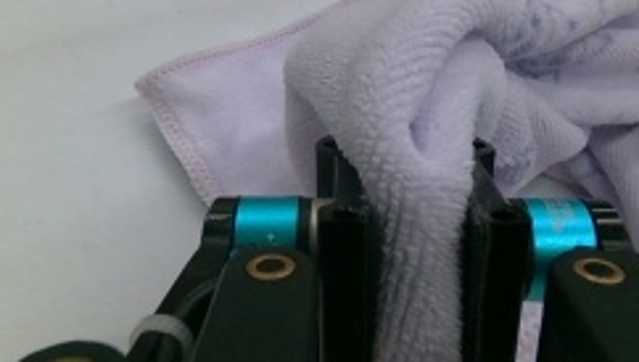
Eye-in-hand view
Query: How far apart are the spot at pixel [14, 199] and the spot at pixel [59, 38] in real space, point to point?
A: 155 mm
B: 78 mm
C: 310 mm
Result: B
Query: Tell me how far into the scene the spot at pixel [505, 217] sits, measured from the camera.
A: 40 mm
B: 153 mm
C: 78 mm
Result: C
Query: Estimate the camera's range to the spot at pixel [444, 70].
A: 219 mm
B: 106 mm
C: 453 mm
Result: B
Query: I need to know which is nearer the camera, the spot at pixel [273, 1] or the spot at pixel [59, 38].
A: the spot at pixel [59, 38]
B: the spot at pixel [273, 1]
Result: A
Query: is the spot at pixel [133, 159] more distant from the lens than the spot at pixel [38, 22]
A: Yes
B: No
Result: B
